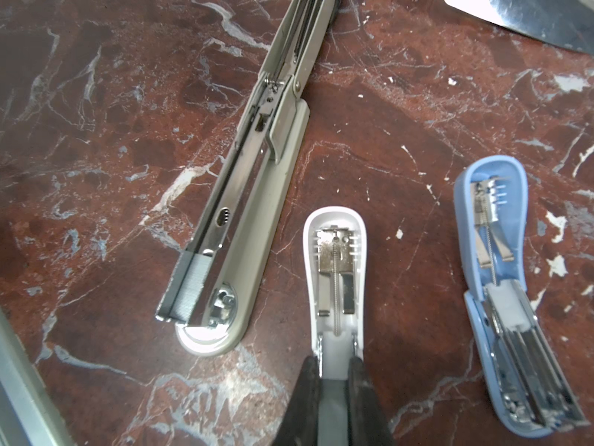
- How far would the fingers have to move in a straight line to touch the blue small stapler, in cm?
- 8.1 centimetres
